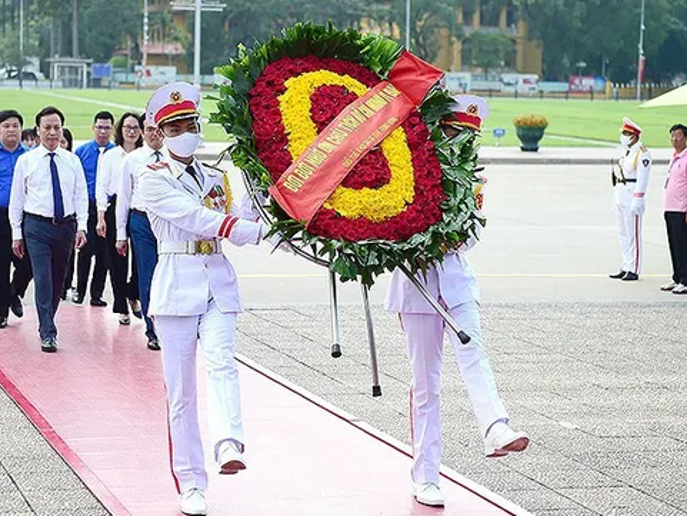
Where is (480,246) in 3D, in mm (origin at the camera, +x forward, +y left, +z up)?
(21074, -1927, 161)

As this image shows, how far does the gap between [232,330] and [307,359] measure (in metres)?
4.62

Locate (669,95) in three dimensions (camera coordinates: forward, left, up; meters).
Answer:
(21.34, -4.63, 2.32)

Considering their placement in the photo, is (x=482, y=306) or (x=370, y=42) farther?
(x=482, y=306)

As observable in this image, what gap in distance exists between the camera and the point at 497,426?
7.13 metres

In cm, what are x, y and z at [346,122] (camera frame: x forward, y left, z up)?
(723, -1, 65)

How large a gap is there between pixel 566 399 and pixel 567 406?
10.0 inches

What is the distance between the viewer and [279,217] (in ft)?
23.1

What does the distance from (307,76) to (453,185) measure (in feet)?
2.94

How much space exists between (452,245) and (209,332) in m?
1.24

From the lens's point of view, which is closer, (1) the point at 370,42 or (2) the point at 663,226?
(1) the point at 370,42

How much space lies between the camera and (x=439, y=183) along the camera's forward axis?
7.28 metres

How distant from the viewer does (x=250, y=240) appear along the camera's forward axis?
7158mm

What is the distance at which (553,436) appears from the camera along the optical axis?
9.19 meters

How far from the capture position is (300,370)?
11.4 m

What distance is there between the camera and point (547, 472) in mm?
8257

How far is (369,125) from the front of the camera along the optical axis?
7.21 m

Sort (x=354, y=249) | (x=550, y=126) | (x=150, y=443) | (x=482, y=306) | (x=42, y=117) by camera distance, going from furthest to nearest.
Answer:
(x=550, y=126) > (x=482, y=306) > (x=42, y=117) > (x=150, y=443) > (x=354, y=249)

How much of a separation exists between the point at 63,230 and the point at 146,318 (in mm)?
1020

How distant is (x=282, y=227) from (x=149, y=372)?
4.53 m

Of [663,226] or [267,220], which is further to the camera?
[663,226]

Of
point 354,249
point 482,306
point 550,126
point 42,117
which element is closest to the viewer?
point 354,249

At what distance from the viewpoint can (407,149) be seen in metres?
7.26
